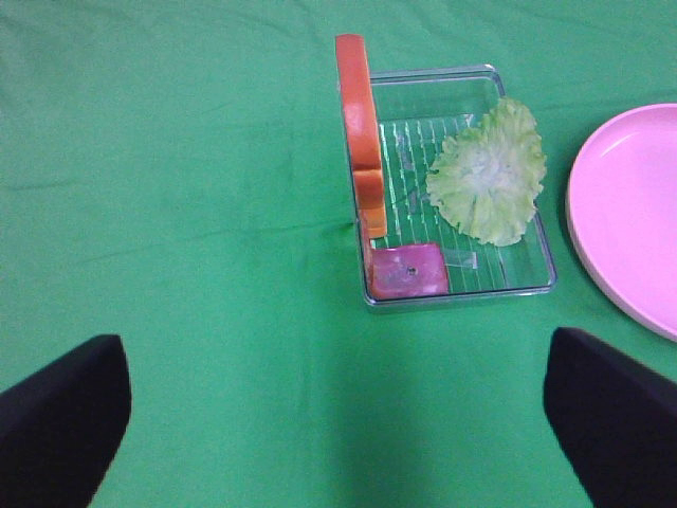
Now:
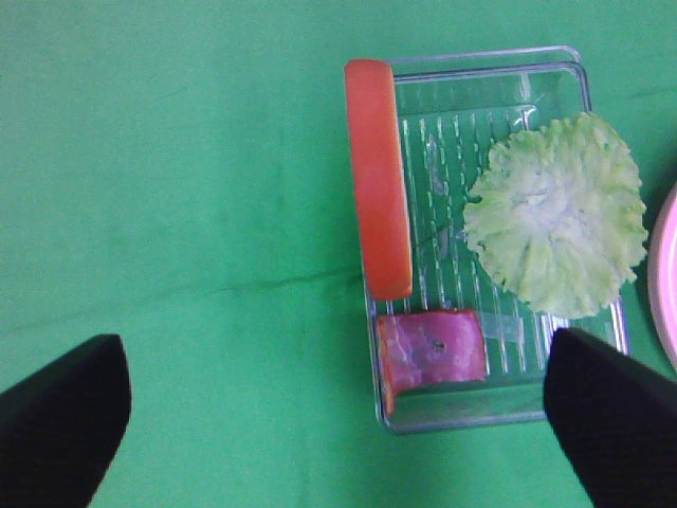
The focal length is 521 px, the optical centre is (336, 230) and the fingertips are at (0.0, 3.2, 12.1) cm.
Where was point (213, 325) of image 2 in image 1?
[237, 256]
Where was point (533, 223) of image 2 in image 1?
[477, 186]
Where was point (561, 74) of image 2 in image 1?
[484, 81]
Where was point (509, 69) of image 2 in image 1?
[449, 76]
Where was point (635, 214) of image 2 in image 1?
[537, 146]
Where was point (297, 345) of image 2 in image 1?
[301, 269]
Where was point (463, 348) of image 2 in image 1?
[430, 270]
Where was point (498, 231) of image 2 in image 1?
[452, 192]
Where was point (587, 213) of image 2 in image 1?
[511, 165]
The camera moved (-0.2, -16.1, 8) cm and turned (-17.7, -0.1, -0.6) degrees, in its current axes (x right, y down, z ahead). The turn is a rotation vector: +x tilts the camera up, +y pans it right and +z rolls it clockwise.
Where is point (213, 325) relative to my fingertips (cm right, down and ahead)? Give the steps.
Same point in image 1: (237, 256)
Lens distortion: small
Corrected for the turn = (237, 256) rotated by (17.7, 0.1, 0.6) degrees = (235, 91)
Shift in y = 91 - 325 = -234 px
Pixels from centre = 91 - 230 = -139 px
Depth = (focal length * move down - pixels from centre * move ahead) / shift = (521 * (-16.1) - (-139) * 8) / (-234) = (-8388.1 - (-1112)) / (-234) = -7276.1 / (-234) = 31.1 cm
Right of the camera = (x - centre x) * depth / focal length = (213 - 336) * 31.1 / 521 = -7.3 cm
Down from the camera = (y - centre y) * depth / focal length = (325 - 230) * 31.1 / 521 = 5.7 cm
Offset = (right, down, depth) - fingertips = (-7.3, 5.7, 31.1) - (0.0, 3.2, 12.1) = (-7.3, 2.5, 19.0) cm
Would closing now pinch that exact spot? no
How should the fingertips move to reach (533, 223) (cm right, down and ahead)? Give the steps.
Same point in image 1: (477, 186)
Lens distortion: small
Corrected for the turn = (477, 186) rotated by (17.7, 0.1, 0.6) degrees = (490, 16)
Shift in y = 16 - 223 = -207 px
Pixels from centre = 16 - 230 = -214 px
Depth = (focal length * move down - pixels from centre * move ahead) / shift = (521 * (-16.1) - (-214) * 8) / (-207) = (-8388.1 - (-1712)) / (-207) = -6676.1 / (-207) = 32.3 cm
Right of the camera = (x - centre x) * depth / focal length = (533 - 336) * 32.3 / 521 = 12.2 cm
Down from the camera = (y - centre y) * depth / focal length = (223 - 230) * 32.3 / 521 = -0.4 cm
Offset = (right, down, depth) - fingertips = (12.2, -0.4, 32.3) - (0.0, 3.2, 12.1) = (12.2, -3.6, 20.2) cm
Would closing now pinch that exact spot? no
